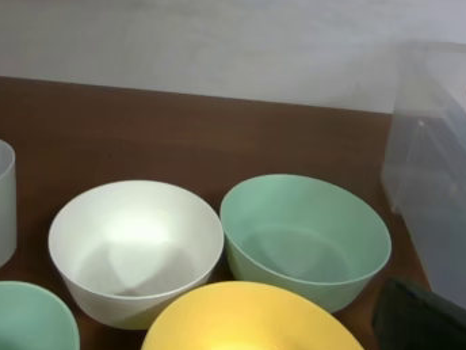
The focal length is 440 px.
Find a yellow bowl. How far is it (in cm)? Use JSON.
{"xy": [241, 335], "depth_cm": 26.6}
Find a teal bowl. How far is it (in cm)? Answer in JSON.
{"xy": [308, 238], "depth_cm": 36.6}
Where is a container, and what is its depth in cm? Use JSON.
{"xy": [136, 240], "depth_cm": 35.3}
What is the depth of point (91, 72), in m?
0.64
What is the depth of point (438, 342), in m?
0.07
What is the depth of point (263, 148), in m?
0.51
